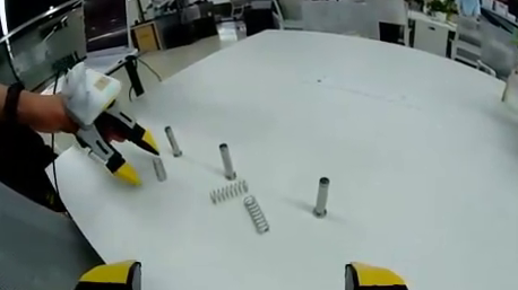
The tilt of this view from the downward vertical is 53 deg.
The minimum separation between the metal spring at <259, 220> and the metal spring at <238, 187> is 2 cm.
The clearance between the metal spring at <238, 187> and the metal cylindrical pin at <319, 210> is 10 cm.
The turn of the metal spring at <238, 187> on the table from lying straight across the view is 25 deg.
